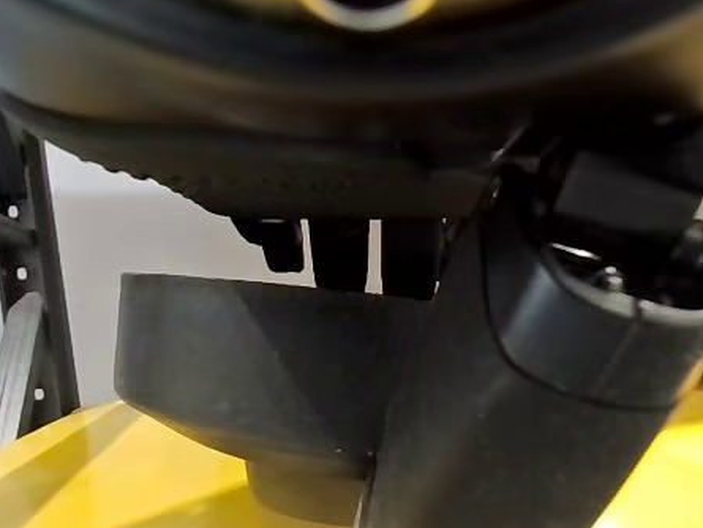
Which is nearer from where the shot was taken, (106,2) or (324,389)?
(106,2)

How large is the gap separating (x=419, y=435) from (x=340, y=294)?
2.8 centimetres

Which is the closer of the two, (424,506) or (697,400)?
(424,506)

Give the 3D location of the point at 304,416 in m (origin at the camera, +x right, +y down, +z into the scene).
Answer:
(-0.008, 0.027, 0.084)

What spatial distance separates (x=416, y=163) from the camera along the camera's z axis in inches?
2.44

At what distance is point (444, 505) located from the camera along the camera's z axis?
65 mm

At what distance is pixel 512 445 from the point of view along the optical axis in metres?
0.06

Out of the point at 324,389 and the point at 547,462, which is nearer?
the point at 547,462

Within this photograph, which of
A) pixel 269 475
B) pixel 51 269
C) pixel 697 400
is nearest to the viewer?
pixel 269 475

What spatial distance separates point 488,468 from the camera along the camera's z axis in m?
0.06

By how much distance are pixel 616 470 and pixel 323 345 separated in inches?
1.94

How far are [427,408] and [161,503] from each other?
0.14 m

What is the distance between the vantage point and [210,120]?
0.192 feet

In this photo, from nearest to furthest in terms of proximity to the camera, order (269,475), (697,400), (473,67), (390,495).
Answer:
1. (473,67)
2. (390,495)
3. (269,475)
4. (697,400)

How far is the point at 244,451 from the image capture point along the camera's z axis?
92 millimetres

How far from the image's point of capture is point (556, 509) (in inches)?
2.40

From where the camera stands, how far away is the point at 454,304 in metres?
0.07

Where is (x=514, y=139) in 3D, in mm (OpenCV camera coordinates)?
(19, -15, 57)

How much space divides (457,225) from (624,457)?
0.04 metres

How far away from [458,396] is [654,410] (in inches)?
0.94

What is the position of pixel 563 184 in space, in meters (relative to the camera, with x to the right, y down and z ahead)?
(0.025, -0.009, 0.055)

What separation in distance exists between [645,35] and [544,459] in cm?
4.8

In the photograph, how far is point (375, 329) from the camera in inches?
3.29
